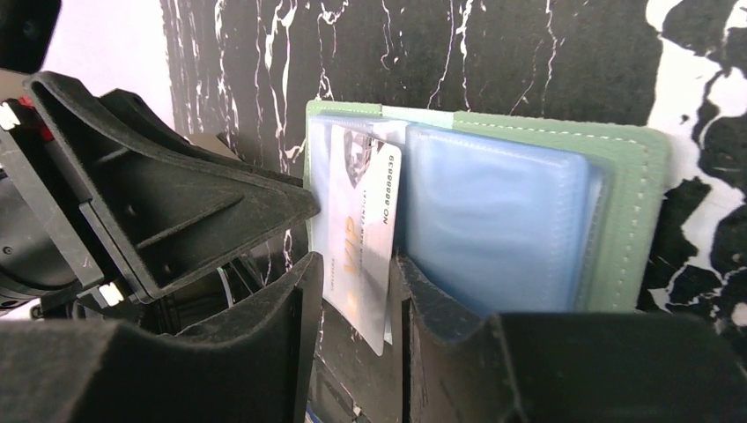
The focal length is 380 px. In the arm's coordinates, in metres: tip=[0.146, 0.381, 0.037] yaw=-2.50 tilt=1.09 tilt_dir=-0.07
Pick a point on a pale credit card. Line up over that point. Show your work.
Pale credit card: at (357, 221)
Going straight down, the gripper lands at: (373, 255)
Error right in the image ≈ -0.010 m
Error up in the image ≈ 0.011 m
Image right, in the arm's axes = (cos(yaw), sin(yaw)) = (cos(-2.50), sin(-2.50)) = (-0.801, -0.598)
Image up, in the arm's axes = (-sin(yaw), cos(yaw)) = (0.598, -0.801)
Move = error right × image right + error up × image up = -0.010 × (-0.801, -0.598) + 0.011 × (0.598, -0.801) = (0.015, -0.003) m
Target = tip + move = (0.146, 0.381) + (0.015, -0.003) = (0.161, 0.378) m
Distance to move = √(0.015² + (-0.003)²) = 0.015 m
Lined up to begin with (within 0.02 m)? 0.015 < 0.02, so yes
